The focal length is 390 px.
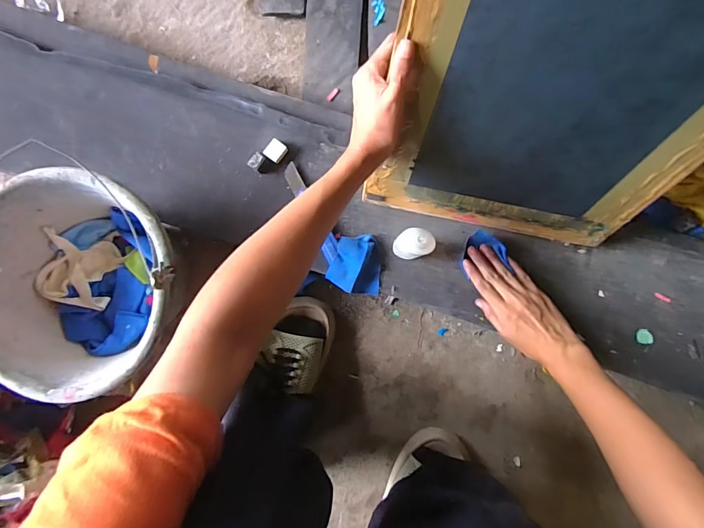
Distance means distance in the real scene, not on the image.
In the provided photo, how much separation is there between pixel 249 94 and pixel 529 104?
0.36 meters

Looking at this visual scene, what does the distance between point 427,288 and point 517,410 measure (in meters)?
0.24

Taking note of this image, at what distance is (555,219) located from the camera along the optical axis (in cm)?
47.2

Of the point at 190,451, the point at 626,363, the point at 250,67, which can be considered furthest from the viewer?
the point at 250,67

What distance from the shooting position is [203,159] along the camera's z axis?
52.6 cm

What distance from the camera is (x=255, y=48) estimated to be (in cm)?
59.3

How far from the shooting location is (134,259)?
53.3 cm

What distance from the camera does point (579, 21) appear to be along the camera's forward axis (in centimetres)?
28.4

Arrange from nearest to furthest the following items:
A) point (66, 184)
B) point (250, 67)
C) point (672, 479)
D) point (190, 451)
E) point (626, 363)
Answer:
1. point (190, 451)
2. point (672, 479)
3. point (66, 184)
4. point (626, 363)
5. point (250, 67)

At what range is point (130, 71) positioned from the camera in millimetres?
541

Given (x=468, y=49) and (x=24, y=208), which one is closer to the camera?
(x=468, y=49)

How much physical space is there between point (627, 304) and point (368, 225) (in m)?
0.36

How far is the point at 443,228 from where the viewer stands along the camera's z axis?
52.2 cm

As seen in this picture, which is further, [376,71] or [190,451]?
[376,71]

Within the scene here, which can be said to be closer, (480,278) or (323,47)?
(480,278)

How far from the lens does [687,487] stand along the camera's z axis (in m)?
0.29

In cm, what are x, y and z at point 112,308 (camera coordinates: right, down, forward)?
(-32.9, 6.1, 54.1)

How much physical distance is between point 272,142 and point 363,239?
17.3 centimetres

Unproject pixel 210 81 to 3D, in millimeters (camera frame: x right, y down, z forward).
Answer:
(-195, -251, 541)

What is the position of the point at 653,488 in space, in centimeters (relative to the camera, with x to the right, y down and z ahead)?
(23.1, 17.2, 30.1)

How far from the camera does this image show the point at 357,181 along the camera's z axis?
36.8 centimetres

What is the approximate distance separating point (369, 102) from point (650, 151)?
0.27 meters

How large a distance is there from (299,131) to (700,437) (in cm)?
72.6
